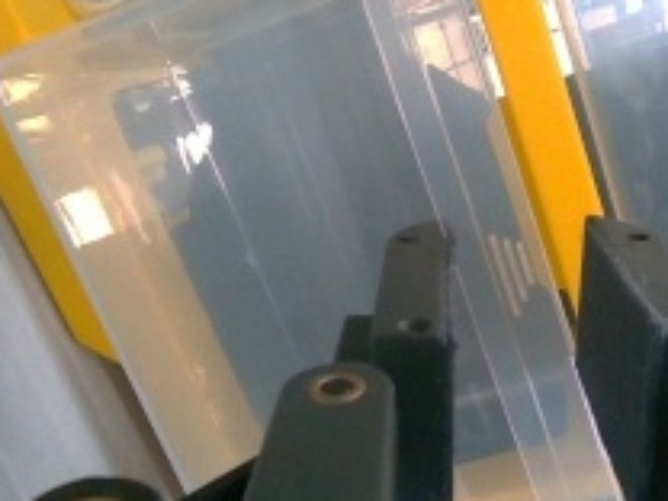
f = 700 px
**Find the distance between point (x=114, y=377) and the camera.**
7 inches

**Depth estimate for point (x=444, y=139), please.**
4 inches

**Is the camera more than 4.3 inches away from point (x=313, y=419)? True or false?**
false

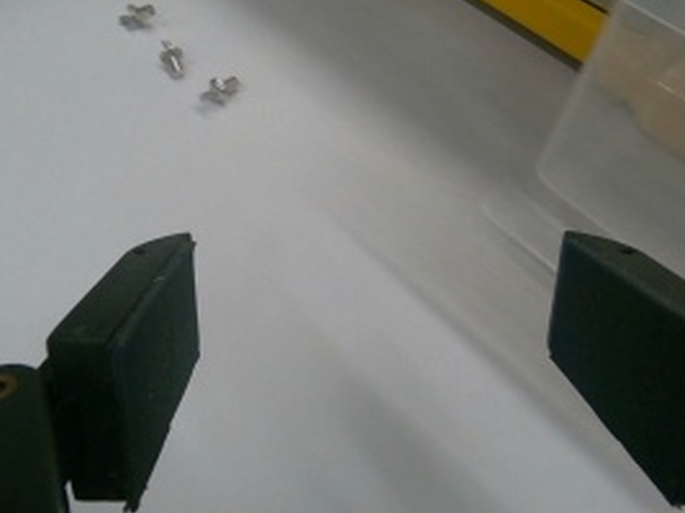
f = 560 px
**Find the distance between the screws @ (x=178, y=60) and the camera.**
9 inches

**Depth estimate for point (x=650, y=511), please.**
6 inches

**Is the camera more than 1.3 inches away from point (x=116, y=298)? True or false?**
true

